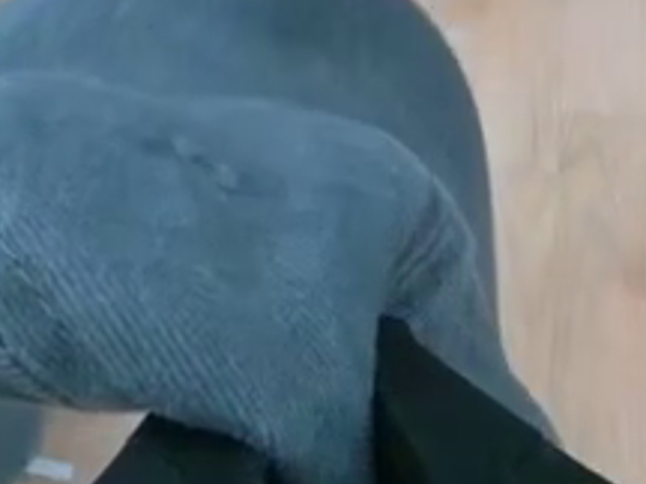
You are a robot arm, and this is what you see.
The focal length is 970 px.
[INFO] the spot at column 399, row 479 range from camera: 7.8 cm
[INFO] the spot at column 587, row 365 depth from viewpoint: 53.5 cm
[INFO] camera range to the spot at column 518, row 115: 60.8 cm
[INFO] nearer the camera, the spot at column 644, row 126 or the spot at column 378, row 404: the spot at column 378, row 404
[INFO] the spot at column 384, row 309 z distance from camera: 10.0 cm
